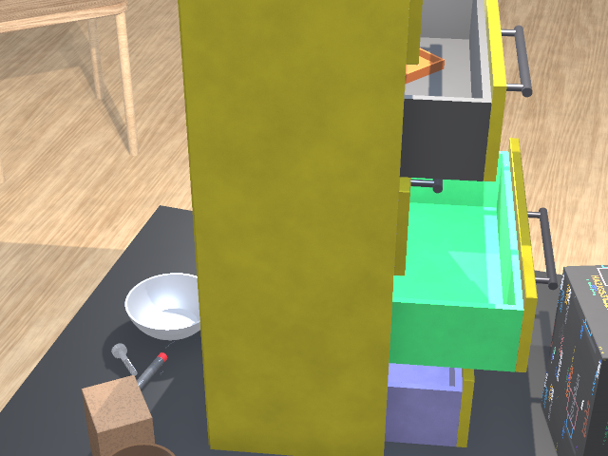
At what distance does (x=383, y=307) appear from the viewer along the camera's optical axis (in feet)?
3.722

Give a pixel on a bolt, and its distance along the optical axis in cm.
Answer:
[121, 353], 140.3 cm

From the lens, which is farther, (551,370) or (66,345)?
(66,345)

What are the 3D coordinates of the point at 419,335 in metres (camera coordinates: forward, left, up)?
(1.179, -0.126, -0.117)

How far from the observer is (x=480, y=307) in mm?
1149

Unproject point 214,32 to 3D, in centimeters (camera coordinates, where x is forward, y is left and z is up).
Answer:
(98.0, 8.1, 17.7)

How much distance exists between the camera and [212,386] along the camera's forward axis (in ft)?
4.015

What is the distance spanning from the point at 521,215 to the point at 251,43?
1.434ft

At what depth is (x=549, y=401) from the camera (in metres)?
1.300

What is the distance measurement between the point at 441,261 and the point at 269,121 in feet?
1.371

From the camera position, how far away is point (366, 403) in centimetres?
121.3

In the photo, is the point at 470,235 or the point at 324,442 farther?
the point at 470,235

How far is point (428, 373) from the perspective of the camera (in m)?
1.366

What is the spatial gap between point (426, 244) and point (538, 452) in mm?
294

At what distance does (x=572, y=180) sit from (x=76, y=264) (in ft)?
4.441

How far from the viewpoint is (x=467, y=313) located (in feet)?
3.789

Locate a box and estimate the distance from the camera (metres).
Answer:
[116, 415], 1.186 metres

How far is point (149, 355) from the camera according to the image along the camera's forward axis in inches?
55.90

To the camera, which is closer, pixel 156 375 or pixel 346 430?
pixel 346 430
